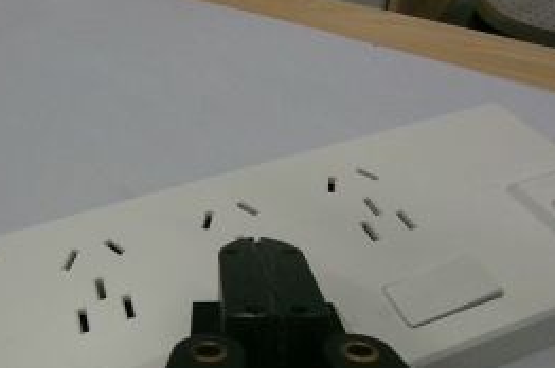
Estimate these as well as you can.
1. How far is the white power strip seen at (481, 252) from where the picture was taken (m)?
Depth: 0.131 m.
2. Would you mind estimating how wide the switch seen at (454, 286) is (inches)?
It's about 0.6 in across.
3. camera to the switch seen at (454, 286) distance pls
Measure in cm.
12.4 cm.
